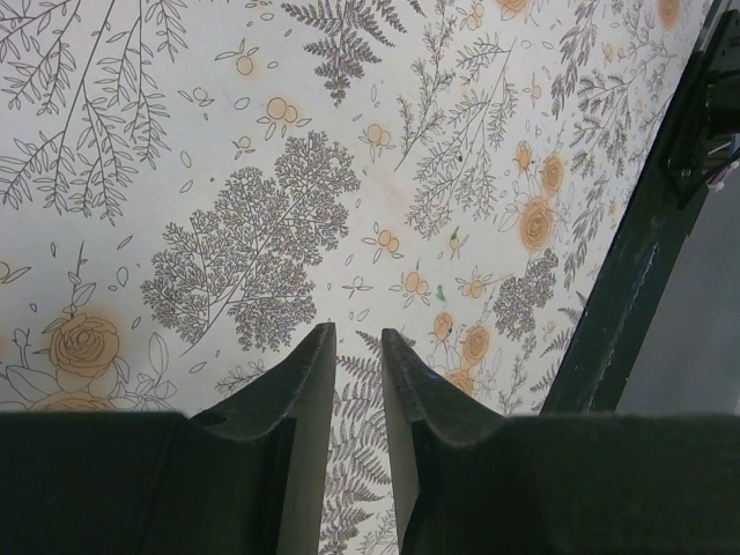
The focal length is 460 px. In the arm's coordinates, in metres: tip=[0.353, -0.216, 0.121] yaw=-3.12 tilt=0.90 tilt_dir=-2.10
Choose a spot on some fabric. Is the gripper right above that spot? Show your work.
Fabric: at (232, 176)
Going straight down, the gripper lands at: (249, 292)
Gap right in the picture ≈ -0.008 m
Gap up in the picture ≈ 0.057 m
Picture right, in the arm's axes = (cos(yaw), sin(yaw)) = (cos(-3.12), sin(-3.12)) = (-1.000, -0.022)
Picture up, in the arm's axes = (-sin(yaw), cos(yaw)) = (0.022, -1.000)
Move = gap right * picture right + gap up * picture up = -0.008 * (-1.000, -0.022) + 0.057 * (0.022, -1.000) = (0.009, -0.057) m
Goal = tip + move = (0.353, -0.216) + (0.009, -0.057) = (0.362, -0.273) m
Length of the move = sqrt(0.009^2 + (-0.057)^2) = 0.058 m
Lined up (within 0.02 m)? 0.058 >= 0.02, so no
